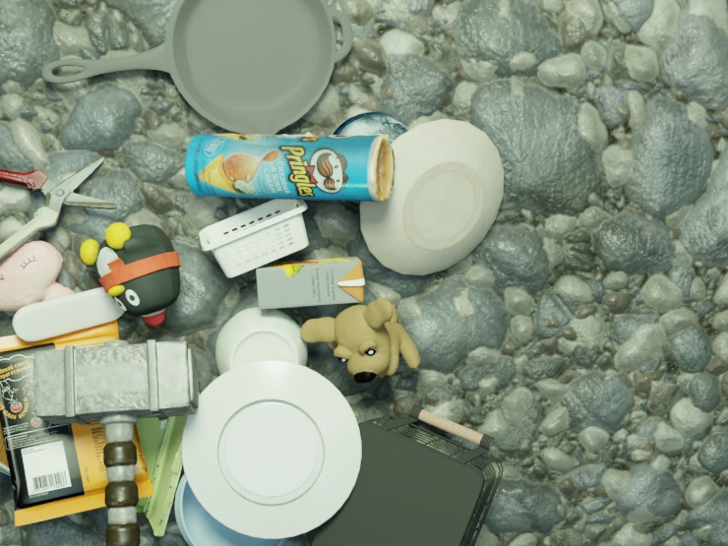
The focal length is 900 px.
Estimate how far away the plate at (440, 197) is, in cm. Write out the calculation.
Opposite edges: (431, 120), (431, 274)
Physical span ≈ 17.9 cm
Span in pixels = 274 − 120 = 154 px
Distance = focal length × physical span / span in pixels = 900 × 17.9 / 154 = 104.6 cm
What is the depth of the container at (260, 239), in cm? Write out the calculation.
Opposite edges: (202, 249), (307, 206)
Physical span ≈ 13.3 cm
Span in pixels = √((307 − 202)² + (249 − 206)²) = 113 px
Distance = focal length × physical span / span in pixels = 900 × 13.3 / 113 = 105.9 cm
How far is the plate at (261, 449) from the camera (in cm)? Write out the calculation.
Opposite edges: (181, 449), (361, 449)
Physical span ≈ 20.8 cm
Span in pixels = 361 − 181 = 180 px
Distance = focal length × physical span / span in pixels = 900 × 20.8 / 180 = 104.0 cm
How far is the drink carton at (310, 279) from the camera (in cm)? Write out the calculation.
Opposite edges: (256, 287), (364, 279)
Physical span ≈ 12.8 cm
Span in pixels = √((364 − 256)² + (287 − 279)²) = 108 px
Distance = focal length × physical span / span in pixels = 900 × 12.8 / 108 = 106.7 cm
